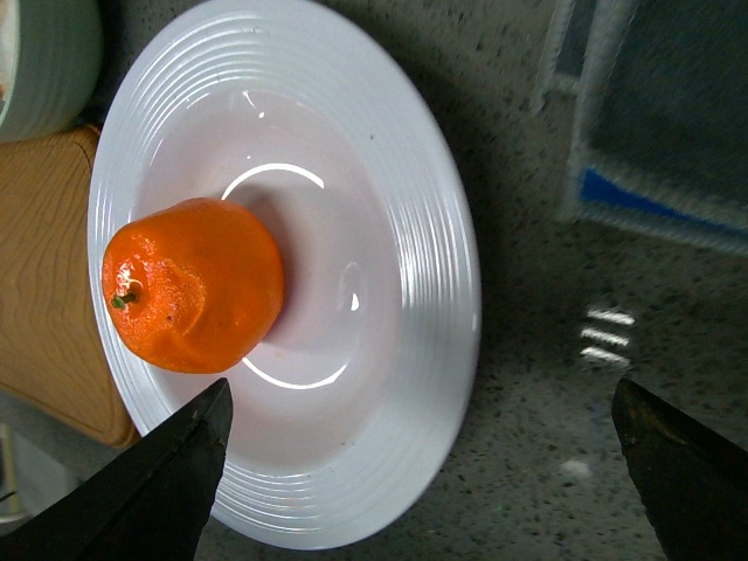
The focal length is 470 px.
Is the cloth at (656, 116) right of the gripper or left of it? right
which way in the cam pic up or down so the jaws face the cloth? up
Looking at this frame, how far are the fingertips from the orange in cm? 10.3 cm
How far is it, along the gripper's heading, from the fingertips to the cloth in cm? 4.9 cm
